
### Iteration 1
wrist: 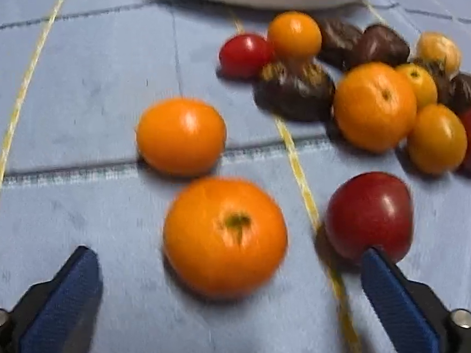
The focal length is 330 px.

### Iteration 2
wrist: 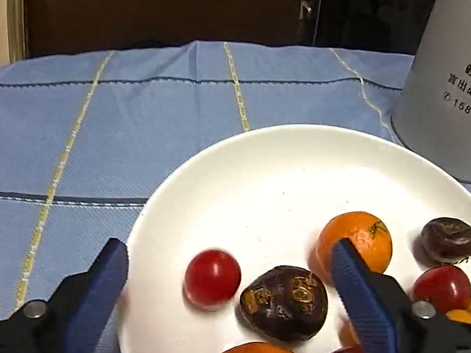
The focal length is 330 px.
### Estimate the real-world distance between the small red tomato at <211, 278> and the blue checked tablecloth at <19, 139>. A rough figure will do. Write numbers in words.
Twenty-three centimetres

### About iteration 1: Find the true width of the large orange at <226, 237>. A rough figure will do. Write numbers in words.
Four centimetres

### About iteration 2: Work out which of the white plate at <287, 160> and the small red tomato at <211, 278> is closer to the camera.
The small red tomato

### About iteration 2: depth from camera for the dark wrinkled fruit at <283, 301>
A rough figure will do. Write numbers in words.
Fifteen centimetres

